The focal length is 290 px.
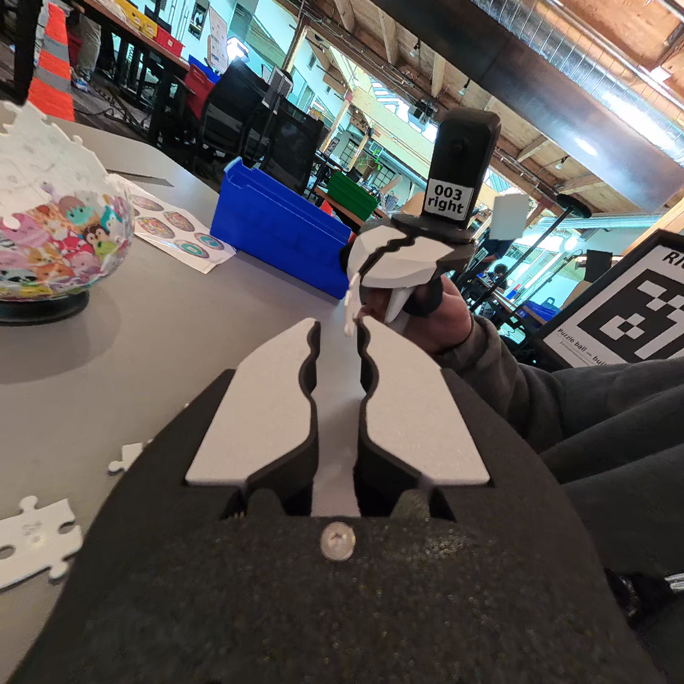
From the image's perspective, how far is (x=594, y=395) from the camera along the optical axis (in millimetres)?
327

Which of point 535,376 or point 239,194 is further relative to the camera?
point 239,194

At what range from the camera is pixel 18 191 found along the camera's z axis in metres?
0.148

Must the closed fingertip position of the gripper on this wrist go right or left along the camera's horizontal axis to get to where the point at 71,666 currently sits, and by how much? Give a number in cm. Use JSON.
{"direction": "left", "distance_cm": 3.4}

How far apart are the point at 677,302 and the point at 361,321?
698 millimetres

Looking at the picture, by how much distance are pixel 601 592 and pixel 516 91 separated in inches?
183.39

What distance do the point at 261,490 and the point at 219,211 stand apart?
488 millimetres

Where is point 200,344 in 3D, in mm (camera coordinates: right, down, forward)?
(-138, 2, 279)

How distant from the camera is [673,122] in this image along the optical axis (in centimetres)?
252.5

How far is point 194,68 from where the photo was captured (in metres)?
2.234

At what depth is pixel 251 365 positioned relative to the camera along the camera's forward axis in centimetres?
9.6

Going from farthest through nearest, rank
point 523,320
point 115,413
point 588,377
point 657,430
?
1. point 523,320
2. point 588,377
3. point 657,430
4. point 115,413

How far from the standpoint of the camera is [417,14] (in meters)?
3.114

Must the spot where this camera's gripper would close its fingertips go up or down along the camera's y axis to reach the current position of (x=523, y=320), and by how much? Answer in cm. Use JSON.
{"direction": "up", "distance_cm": 19.3}

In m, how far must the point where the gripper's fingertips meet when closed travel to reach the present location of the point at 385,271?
0.053

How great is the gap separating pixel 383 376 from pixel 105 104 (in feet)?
14.623

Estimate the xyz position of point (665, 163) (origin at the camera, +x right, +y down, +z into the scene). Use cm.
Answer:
(348.3, -192.3, 308.9)

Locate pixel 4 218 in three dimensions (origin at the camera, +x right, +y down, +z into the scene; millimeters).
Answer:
(-170, -62, 145)

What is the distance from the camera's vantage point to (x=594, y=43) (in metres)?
2.528

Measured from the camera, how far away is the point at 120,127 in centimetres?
270.9

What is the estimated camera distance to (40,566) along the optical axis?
0.407 ft

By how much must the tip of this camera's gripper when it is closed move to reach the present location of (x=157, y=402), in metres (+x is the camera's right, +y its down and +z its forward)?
(-0.134, 0.054, 0.068)

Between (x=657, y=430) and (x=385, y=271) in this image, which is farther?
(x=657, y=430)

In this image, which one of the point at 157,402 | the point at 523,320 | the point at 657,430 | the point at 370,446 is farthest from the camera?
the point at 523,320

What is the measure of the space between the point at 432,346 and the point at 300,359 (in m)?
0.227

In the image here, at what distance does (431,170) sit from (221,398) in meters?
0.255

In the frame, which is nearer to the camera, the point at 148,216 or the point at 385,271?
the point at 385,271
